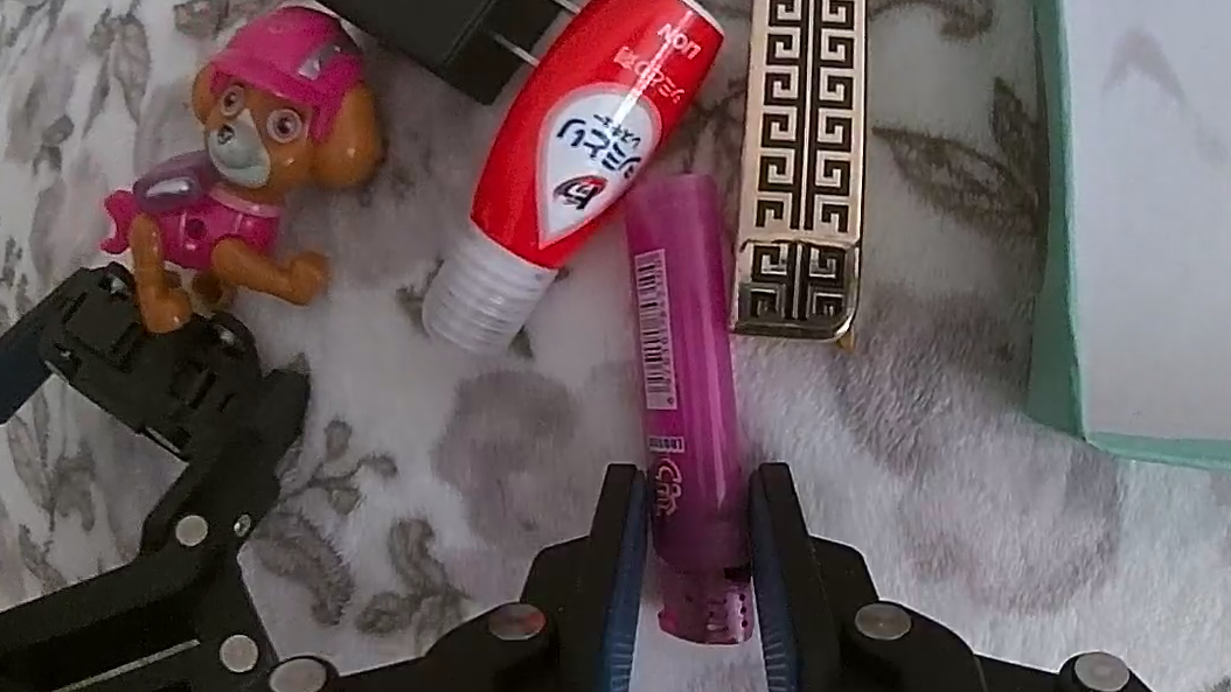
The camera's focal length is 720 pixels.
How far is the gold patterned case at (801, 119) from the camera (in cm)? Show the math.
Real span: about 1.9 cm
Edges: (745, 116), (864, 124)
Span in the image = sqrt((864 - 745)^2 + (124 - 116)^2) = 119 px
Distance = focal length * real span / span in the image = 720 * 1.9 / 119 = 11.5 cm
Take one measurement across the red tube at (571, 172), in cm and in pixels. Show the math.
Real span: about 2.4 cm
Edges: (501, 124), (614, 202)
Span in the image = sqrt((614 - 501)^2 + (202 - 124)^2) = 137 px
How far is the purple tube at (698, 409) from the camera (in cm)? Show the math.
Real span: about 1.5 cm
Edges: (643, 414), (735, 406)
Span in the image = sqrt((735 - 643)^2 + (414 - 406)^2) = 92 px
Distance = focal length * real span / span in the image = 720 * 1.5 / 92 = 11.7 cm
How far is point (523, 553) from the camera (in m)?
0.134
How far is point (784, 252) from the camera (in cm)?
11.2
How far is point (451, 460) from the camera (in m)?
0.138
